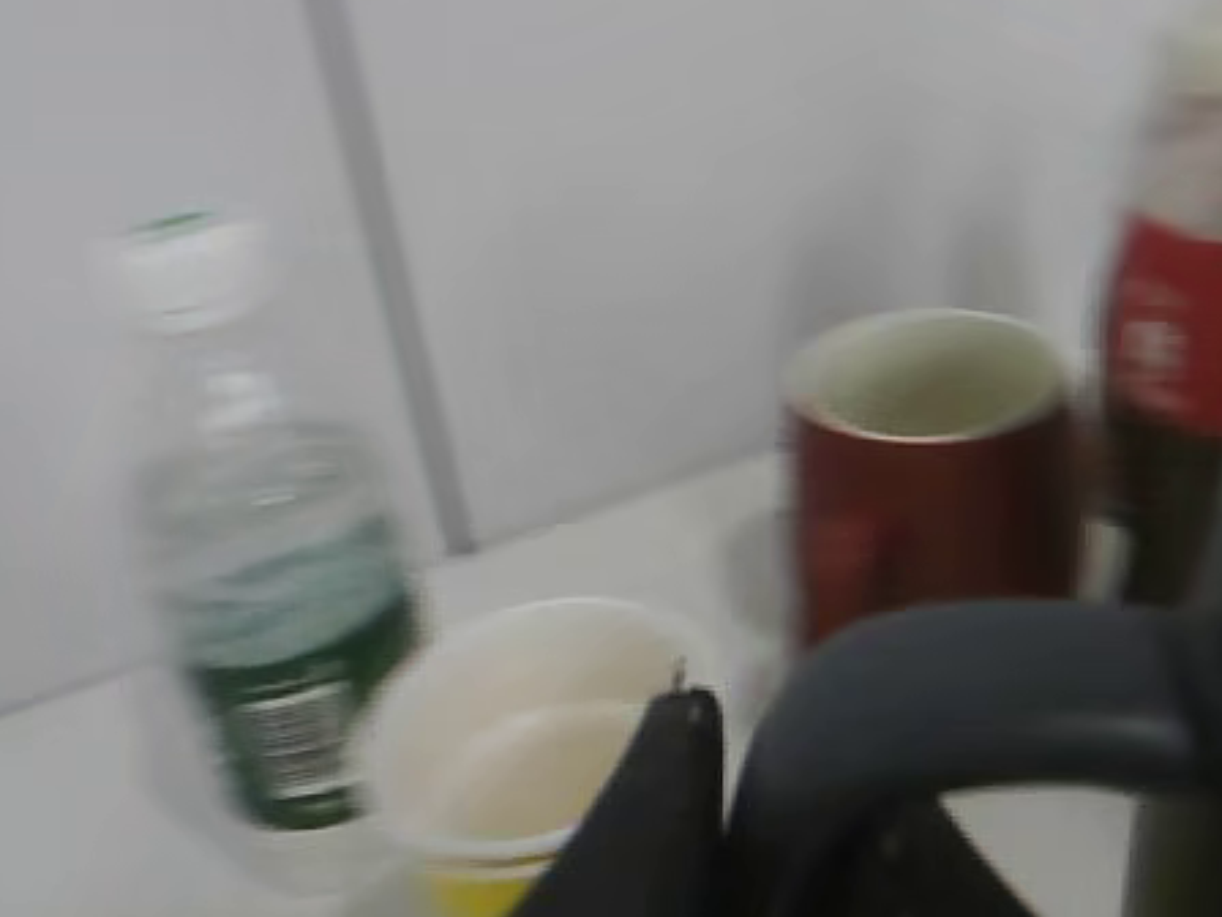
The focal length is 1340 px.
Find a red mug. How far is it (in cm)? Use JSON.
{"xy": [904, 451], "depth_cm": 34.4}
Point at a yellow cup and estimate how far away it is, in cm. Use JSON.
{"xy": [492, 740], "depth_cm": 30.5}
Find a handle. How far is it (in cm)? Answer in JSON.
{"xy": [1037, 705], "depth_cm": 9.1}
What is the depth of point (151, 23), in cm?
36.4
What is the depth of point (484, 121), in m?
0.42
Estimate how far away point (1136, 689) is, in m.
0.09
